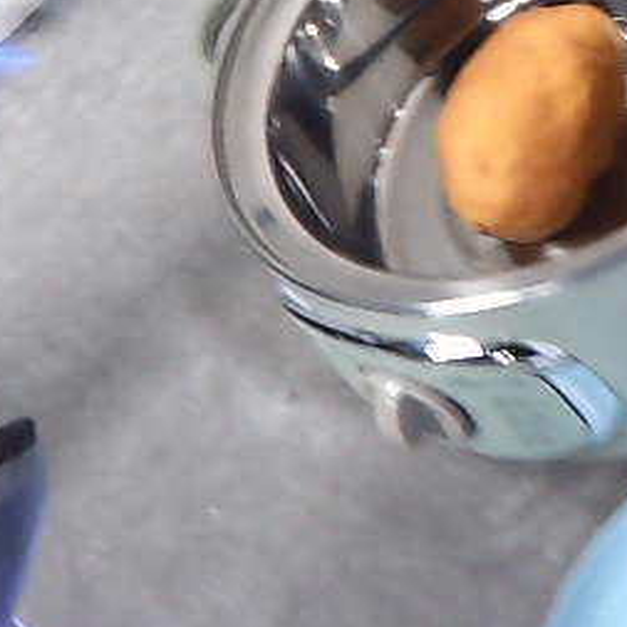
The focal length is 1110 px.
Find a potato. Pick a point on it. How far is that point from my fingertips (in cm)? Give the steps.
Where the fingertips would meet: at (437, 450), depth ≈ 13.4 cm
Potato: at (531, 122), depth ≈ 38.6 cm
Ahead = object depth - fingertip depth = 38.6 - 13.4 = 25.2 cm
Right of the fingertips ≈ 3.2 cm
Down from the fingertips ≈ -6.5 cm
Straight-line distance = √(ahead² + right² + down²) = √(25.2² + 3.2² + (-6.5)²) = 26.2 cm
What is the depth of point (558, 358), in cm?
33.0
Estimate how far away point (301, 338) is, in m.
0.52
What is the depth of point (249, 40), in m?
0.43
